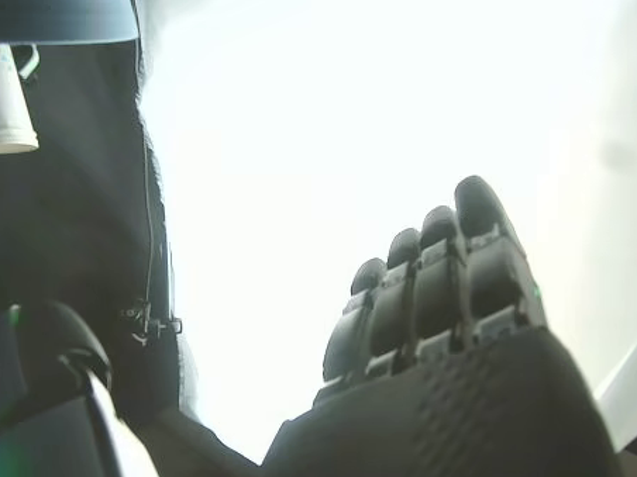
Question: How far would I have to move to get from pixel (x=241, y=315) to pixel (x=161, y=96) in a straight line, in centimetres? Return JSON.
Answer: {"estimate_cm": 28.8}

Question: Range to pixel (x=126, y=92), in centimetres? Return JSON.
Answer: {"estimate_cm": 53.7}

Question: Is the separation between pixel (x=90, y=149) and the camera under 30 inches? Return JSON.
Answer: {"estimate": true}

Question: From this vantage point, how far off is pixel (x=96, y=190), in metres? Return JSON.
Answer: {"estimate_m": 0.562}

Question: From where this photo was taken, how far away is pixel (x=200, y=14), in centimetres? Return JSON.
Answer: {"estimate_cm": 43.8}

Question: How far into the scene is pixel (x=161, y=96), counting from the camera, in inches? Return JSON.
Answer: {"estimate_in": 20.1}

